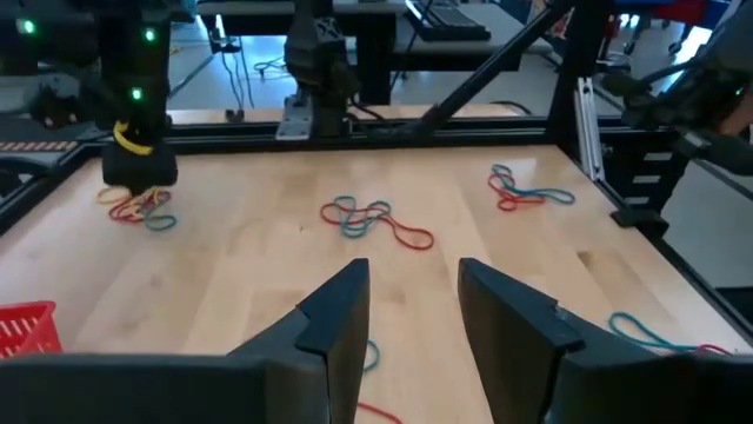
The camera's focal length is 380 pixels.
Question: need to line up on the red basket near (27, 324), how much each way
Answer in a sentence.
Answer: Move 0.271 metres left and 0.115 metres down.

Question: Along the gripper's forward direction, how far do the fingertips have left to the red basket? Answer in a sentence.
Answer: I'd say 0.138 metres.

